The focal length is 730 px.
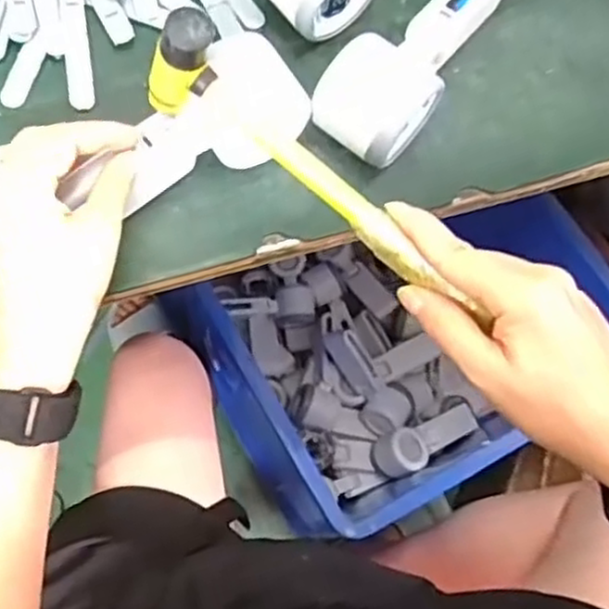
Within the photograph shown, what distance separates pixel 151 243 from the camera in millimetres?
404

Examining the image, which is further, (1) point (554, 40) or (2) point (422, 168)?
(1) point (554, 40)

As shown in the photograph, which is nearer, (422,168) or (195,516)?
(422,168)

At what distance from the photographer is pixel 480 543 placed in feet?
2.745

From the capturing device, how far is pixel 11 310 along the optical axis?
0.321 m

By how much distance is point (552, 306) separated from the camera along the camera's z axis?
1.067 feet

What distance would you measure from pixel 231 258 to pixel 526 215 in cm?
56.6

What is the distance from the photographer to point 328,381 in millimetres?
1043

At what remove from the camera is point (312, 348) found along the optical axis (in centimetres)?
108.1

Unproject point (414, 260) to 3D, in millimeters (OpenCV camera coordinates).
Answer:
(50, -21, 356)

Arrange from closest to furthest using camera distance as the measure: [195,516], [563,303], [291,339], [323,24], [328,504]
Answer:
1. [563,303]
2. [323,24]
3. [195,516]
4. [328,504]
5. [291,339]

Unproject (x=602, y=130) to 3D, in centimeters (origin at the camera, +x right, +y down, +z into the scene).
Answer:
(18.0, -10.8, 47.5)

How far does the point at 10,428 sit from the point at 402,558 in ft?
2.245

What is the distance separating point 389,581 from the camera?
1.706 feet

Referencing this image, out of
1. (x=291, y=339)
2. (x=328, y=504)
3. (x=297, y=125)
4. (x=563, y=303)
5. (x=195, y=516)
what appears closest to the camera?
(x=563, y=303)

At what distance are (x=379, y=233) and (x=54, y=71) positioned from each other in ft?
0.751

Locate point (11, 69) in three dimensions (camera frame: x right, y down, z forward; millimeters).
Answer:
(-180, -144, 421)

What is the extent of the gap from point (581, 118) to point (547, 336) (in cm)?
21.2

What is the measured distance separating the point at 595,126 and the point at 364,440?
63.4 centimetres

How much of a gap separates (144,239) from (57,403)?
0.122m

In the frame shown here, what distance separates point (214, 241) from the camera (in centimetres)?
40.9

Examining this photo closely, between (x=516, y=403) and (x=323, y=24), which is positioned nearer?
(x=516, y=403)

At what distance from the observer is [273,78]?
1.327 ft
